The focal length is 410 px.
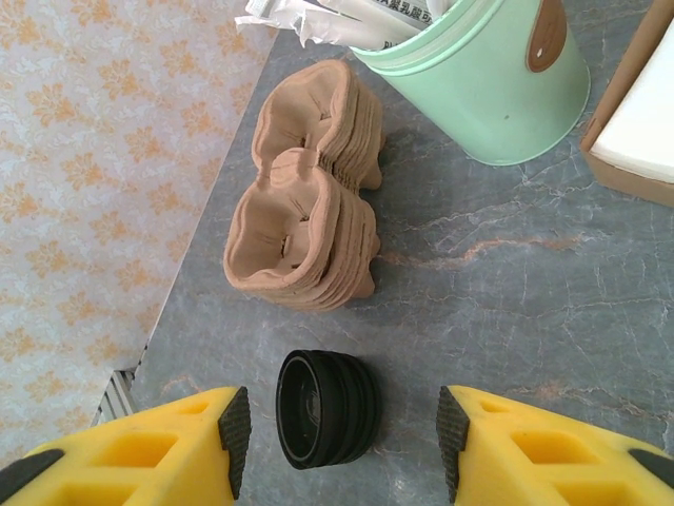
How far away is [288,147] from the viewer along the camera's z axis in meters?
0.392

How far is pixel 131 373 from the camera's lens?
29.25 inches

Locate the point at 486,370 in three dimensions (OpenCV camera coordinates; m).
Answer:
(0.105, 0.088, 0.297)

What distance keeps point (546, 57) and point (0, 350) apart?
0.778 metres

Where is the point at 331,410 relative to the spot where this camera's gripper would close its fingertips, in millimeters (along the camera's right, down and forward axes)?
(-8, 81, 202)

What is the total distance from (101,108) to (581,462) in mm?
691

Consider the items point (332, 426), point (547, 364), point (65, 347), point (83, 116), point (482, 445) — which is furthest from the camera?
point (65, 347)

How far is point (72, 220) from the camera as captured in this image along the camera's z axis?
61.3 centimetres

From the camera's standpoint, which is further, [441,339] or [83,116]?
[83,116]

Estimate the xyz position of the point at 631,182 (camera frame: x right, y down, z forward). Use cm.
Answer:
(16.7, -3.8, 23.5)

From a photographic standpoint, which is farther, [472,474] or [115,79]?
[115,79]

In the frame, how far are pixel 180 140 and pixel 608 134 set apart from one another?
2.027ft

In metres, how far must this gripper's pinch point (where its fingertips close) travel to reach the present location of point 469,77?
0.206

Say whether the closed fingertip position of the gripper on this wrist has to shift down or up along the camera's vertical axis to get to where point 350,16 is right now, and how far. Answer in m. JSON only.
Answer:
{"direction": "up", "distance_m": 0.147}

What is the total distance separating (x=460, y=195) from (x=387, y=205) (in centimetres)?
7.7

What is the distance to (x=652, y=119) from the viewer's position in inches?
8.71

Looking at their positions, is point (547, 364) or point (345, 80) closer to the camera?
point (547, 364)

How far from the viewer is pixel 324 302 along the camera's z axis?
0.325m

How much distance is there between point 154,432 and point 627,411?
0.878 ft

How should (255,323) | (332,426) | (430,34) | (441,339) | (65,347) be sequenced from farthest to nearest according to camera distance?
(65,347) → (255,323) → (441,339) → (332,426) → (430,34)

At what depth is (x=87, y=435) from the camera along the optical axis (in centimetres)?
6.8

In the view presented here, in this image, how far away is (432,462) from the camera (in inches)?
12.09

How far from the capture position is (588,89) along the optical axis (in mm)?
291

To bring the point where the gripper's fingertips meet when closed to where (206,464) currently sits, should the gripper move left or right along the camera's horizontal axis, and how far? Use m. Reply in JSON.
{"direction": "left", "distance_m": 0.023}

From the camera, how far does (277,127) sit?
39.0 centimetres

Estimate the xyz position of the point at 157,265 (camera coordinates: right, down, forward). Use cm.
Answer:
(-32.2, 2.7, 71.9)

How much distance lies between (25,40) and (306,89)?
15.86 inches
